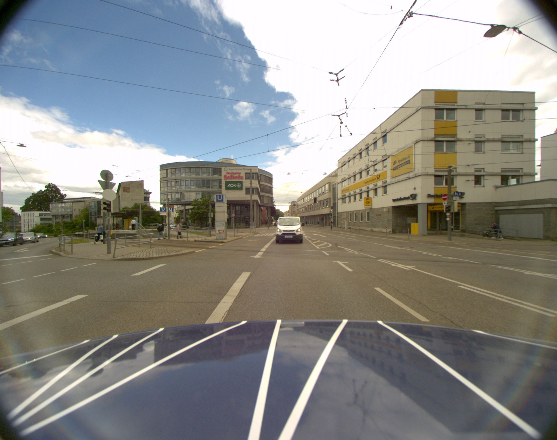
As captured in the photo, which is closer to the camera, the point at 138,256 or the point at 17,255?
the point at 138,256

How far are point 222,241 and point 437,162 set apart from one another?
2242 centimetres

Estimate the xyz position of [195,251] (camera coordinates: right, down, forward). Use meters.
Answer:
(-4.75, 1.65, 11.05)

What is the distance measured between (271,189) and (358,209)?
37276mm

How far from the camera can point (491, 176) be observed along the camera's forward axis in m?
20.3

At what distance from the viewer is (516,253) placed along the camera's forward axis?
1025 centimetres

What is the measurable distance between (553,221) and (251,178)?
40264 millimetres

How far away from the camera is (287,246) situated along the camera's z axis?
42.6 feet

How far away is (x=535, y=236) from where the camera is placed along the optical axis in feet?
57.3

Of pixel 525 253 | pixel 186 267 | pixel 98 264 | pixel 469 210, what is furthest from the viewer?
pixel 469 210

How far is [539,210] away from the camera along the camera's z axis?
1720 centimetres

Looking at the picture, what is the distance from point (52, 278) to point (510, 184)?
35.0m

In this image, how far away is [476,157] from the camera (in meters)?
20.2

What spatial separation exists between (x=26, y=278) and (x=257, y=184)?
40.8 meters

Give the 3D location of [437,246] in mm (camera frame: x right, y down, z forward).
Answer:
(10519, 1646, 13010)

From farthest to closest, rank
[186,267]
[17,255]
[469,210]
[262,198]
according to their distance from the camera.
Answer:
[262,198], [469,210], [17,255], [186,267]

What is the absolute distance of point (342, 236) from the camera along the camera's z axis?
21651 millimetres

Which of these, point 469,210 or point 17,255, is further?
point 469,210

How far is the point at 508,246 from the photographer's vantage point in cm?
1326

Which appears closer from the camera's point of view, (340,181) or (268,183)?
(340,181)

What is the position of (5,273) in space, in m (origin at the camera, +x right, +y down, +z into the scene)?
(-10.02, 1.88, 7.16)

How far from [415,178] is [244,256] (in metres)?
20.9

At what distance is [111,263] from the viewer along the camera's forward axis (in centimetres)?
827
